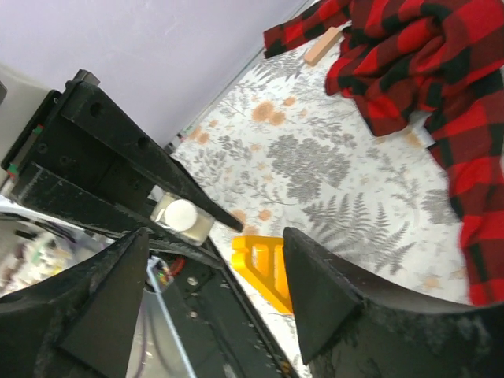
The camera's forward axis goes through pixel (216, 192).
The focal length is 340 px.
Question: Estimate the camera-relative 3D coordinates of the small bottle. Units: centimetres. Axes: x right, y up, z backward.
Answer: [-2.0, -1.5, -19.7]

